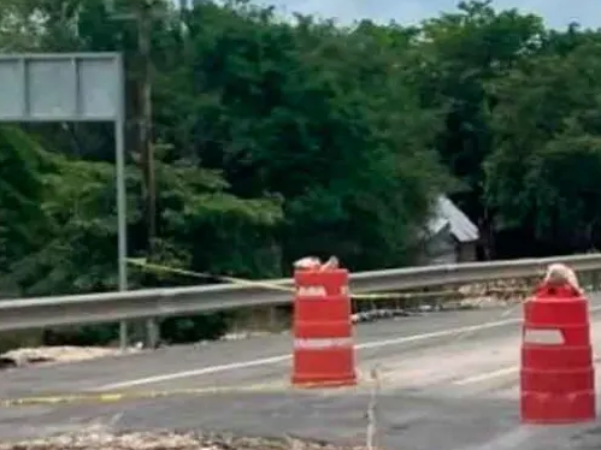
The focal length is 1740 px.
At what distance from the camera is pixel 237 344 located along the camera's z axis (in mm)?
22238

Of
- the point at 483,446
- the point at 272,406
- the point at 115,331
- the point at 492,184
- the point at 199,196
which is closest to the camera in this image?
the point at 483,446

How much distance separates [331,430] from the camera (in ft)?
39.5

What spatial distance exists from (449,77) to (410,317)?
41.6 metres

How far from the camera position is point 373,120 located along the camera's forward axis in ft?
149

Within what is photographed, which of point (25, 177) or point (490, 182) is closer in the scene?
point (25, 177)

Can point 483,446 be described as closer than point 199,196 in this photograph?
Yes

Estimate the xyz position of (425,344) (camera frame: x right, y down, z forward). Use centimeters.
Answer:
(151, 145, 2094)

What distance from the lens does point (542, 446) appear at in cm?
1122

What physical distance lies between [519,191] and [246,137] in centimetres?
2146

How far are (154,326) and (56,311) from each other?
2.58 metres

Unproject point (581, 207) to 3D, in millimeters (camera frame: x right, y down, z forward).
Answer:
(10211, -636, 62867)

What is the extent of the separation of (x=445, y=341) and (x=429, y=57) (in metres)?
48.5

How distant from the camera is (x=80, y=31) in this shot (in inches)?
1966

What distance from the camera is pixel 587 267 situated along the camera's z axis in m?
36.1

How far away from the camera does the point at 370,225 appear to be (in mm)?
46026

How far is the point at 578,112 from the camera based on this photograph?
205 feet

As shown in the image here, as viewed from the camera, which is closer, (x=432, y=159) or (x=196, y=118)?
(x=196, y=118)

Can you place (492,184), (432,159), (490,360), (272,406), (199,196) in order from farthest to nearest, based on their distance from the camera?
(492,184)
(432,159)
(199,196)
(490,360)
(272,406)

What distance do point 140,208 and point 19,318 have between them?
60.9ft

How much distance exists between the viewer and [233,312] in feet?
99.6

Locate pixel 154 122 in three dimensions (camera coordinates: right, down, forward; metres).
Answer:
(-3.69, -2.61, 44.21)

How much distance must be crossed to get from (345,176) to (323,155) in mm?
792
